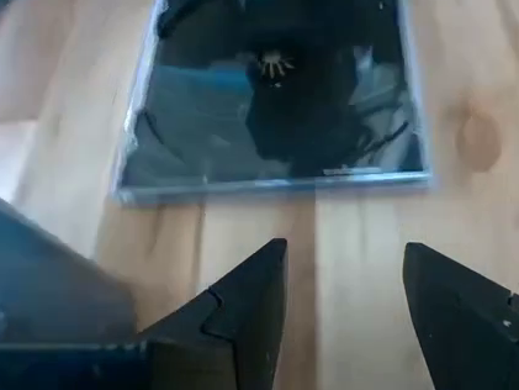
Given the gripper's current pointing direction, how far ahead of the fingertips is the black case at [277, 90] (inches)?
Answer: Roughly 3.1 in
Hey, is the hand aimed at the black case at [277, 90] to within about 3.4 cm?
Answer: No
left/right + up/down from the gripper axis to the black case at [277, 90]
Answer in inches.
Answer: 1.1 in to the left and 1.5 in up
